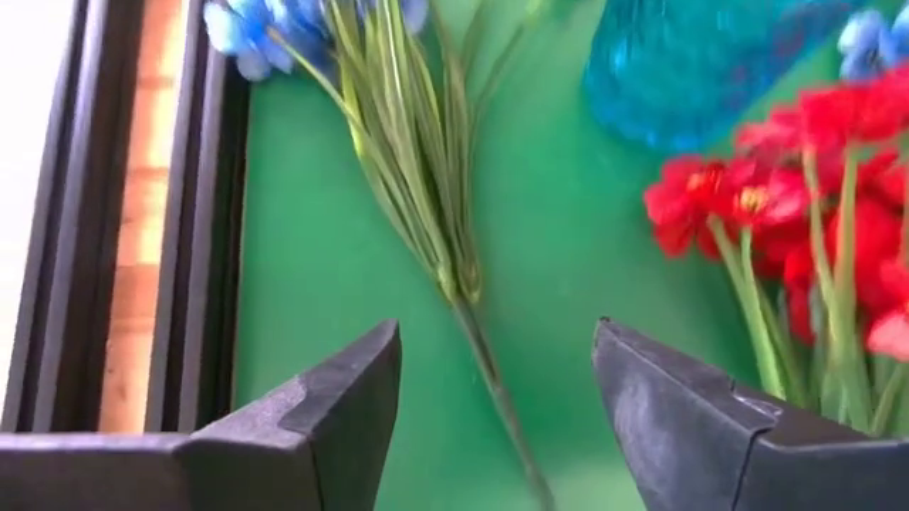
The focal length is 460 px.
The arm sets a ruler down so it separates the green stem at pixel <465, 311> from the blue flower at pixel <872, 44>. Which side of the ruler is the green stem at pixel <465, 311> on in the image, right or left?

Left

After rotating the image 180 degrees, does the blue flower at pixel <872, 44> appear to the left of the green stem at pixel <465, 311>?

Yes

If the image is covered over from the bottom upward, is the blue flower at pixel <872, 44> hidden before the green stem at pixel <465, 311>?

No

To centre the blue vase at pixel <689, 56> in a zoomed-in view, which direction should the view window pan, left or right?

Right

